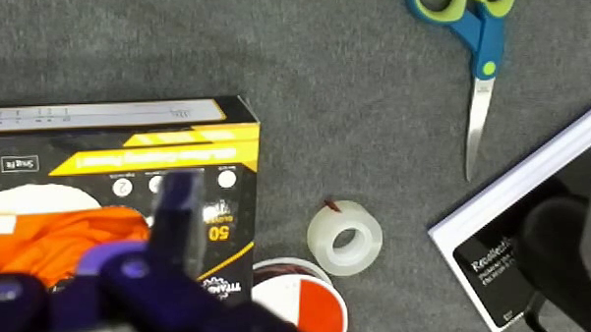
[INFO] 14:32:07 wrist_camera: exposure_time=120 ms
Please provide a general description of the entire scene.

Several household items rest on a grey fabric surface, including a black box of gloves with orange and yellow details, a roll of clear tape, and scissors with blue and green handles. A round red-and-white item lies partly beneath the glove box, and a black-and-white package is at the right. Dark, blurred parts, probably belonging to a gripper, intrude at the lower left and the right edge.

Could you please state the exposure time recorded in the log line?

The recorded exposure time is 120 ms.

Which one's nearer, the black box near column 31, row 205 or the spot at pixel column 333, row 39?

The black box near column 31, row 205 is closer to the camera.

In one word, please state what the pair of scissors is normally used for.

Cutting

